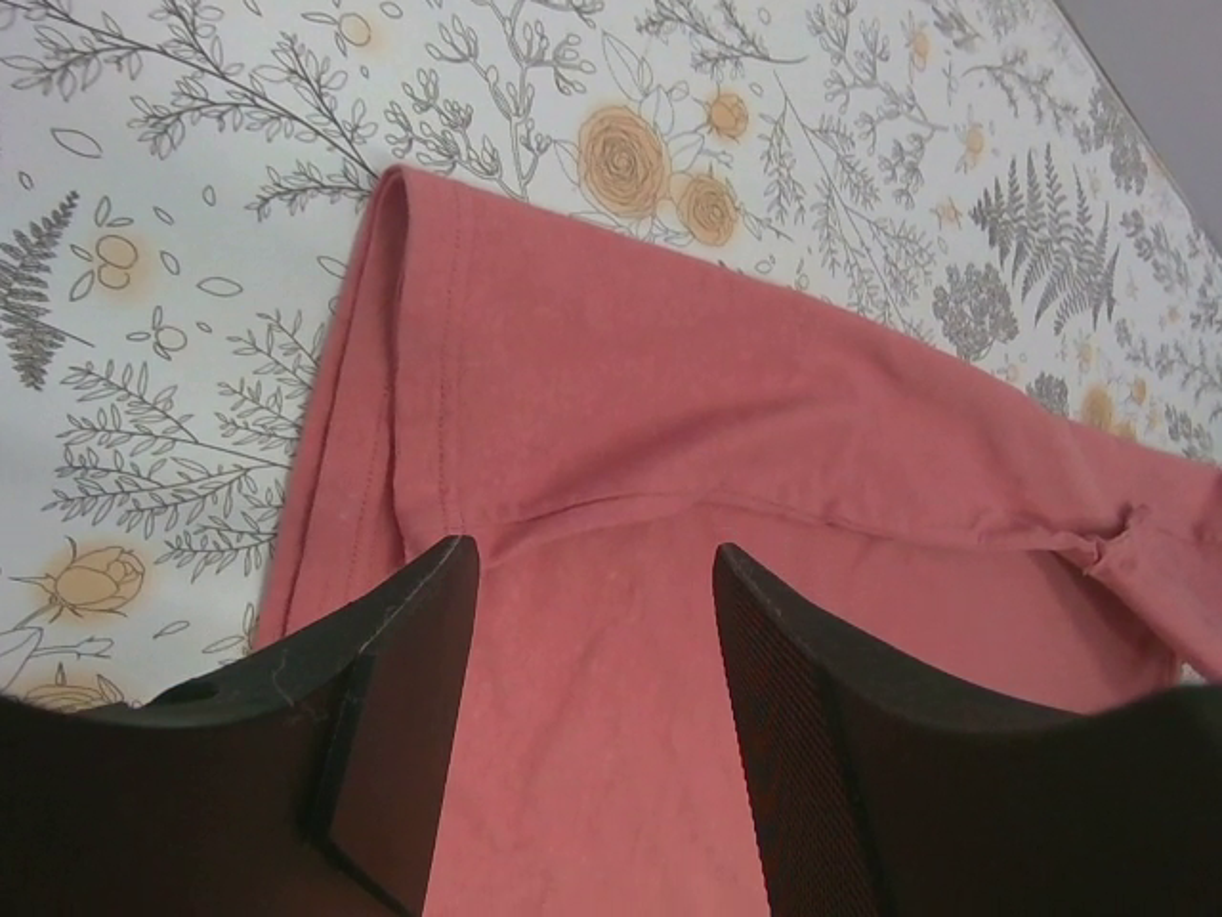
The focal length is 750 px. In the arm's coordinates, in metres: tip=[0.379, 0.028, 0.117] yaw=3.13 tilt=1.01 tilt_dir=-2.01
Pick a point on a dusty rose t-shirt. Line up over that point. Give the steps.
Dusty rose t-shirt: at (587, 400)
Where the gripper would land: (419, 523)
Offset right in the image ≈ 0.061 m
Offset up in the image ≈ 0.041 m
Image right, in the arm's axes = (cos(yaw), sin(yaw)) = (cos(3.13), sin(3.13)) = (-1.000, 0.012)
Image up, in the arm's axes = (-sin(yaw), cos(yaw)) = (-0.012, -1.000)
Move = offset right × image right + offset up × image up = 0.061 × (-1.000, 0.012) + 0.041 × (-0.012, -1.000) = (-0.061, -0.040) m
Target = tip + move = (0.379, 0.028) + (-0.061, -0.040) = (0.318, -0.012) m
Distance to move = √((-0.061)² + (-0.040)²) = 0.073 m
Lined up before the move (within 0.02 m)? 0.073 ≥ 0.02, so no
